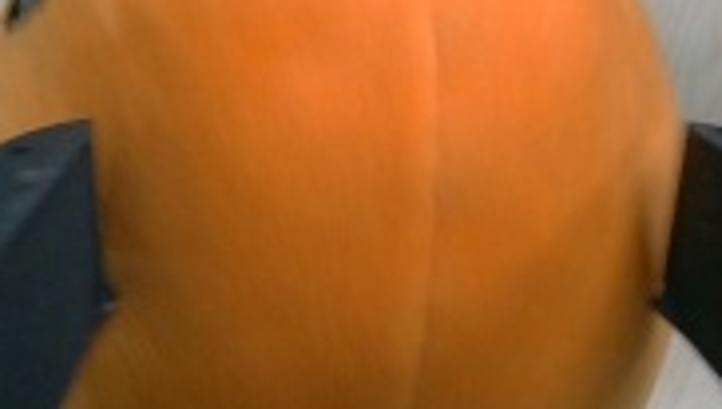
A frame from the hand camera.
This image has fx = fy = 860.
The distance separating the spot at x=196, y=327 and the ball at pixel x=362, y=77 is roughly 29 mm.
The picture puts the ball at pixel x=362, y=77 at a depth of 79 mm.
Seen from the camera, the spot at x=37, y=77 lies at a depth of 95 mm.
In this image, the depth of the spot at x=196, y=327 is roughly 85 mm.
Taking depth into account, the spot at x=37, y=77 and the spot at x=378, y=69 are 41 mm apart.
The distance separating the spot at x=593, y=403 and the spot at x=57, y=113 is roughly 67 mm.
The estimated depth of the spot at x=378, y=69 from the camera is 79 mm.
